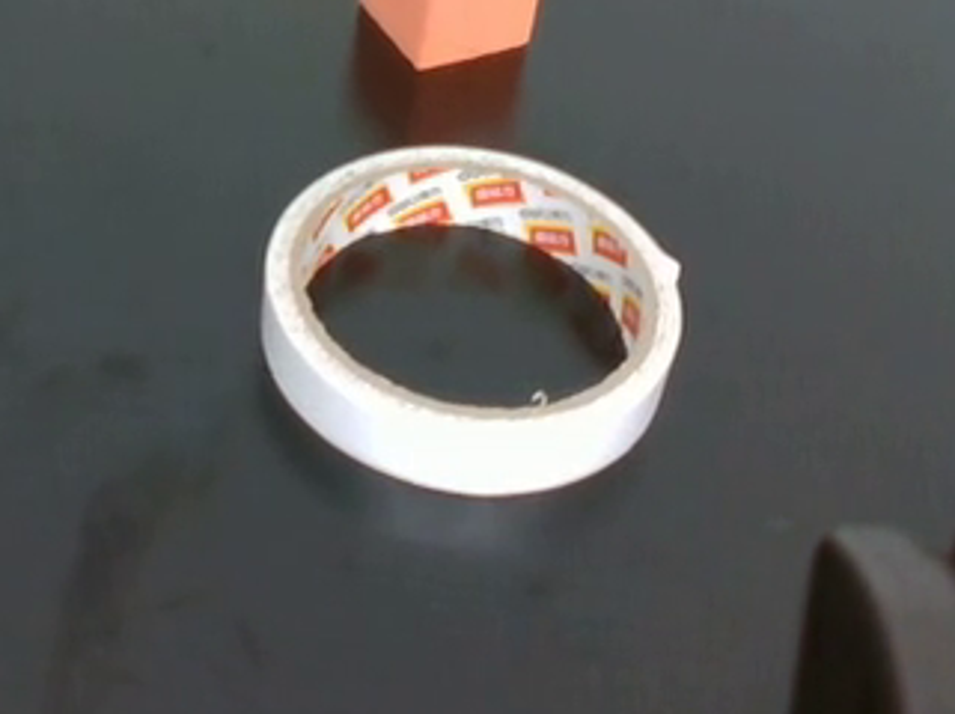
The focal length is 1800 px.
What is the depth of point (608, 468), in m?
0.39
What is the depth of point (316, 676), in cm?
34.9
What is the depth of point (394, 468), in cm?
38.5
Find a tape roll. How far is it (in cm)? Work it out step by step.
Location: (444, 447)
Endpoints: (266, 270), (667, 370)
Apparent span = √((667 − 266)² + (370 − 270)²) = 413 px
True span ≈ 9.0 cm
Distance from the camera = focal length × true span / apparent span = 1800 × 9.0 / 413 = 39.2 cm
